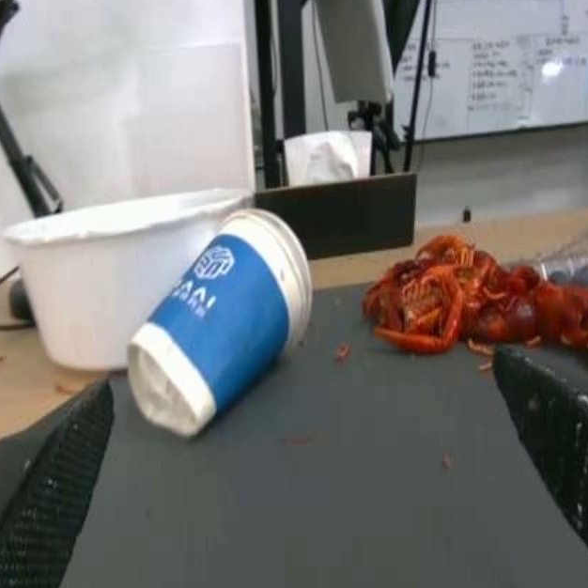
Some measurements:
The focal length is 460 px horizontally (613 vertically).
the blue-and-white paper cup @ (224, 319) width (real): 8 cm
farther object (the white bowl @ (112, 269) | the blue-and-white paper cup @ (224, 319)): the white bowl
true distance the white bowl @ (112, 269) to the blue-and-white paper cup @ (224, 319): 10 cm
